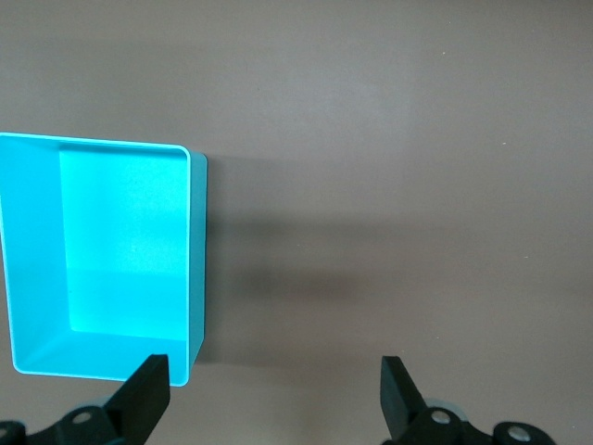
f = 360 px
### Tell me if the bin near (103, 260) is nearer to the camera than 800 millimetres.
Yes.

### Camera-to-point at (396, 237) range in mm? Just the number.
539

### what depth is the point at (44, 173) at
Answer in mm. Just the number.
502

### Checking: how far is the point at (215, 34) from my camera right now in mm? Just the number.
490

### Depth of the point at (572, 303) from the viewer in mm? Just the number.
551

